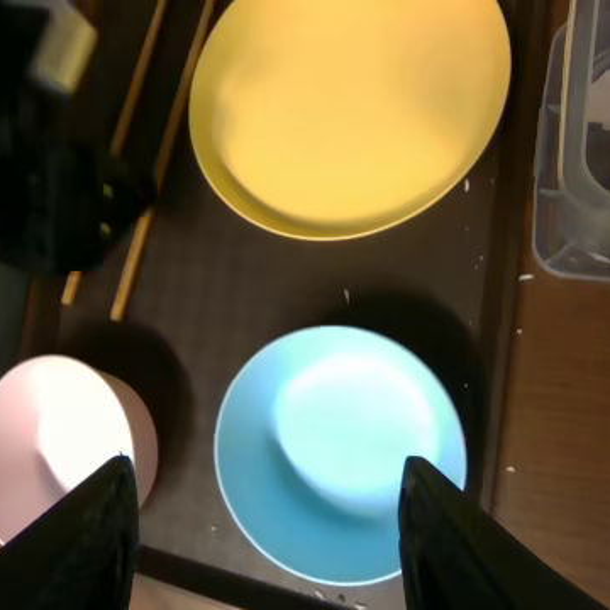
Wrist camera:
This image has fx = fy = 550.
Prompt: Does the round pale-yellow plate at (351, 87) lie closer than 520 mm to the tips of the claw? True or false?
Response: true

Prompt: Robot, how far forward along the tool axis is the blue bowl at (336, 407) from your fingertips? A rough figure will do.
Response: 184 mm

Prompt: How far apart sideways are the gripper tips and the blue bowl at (336, 407), and in what direction? A rough figure will do.
Response: 41 mm to the right

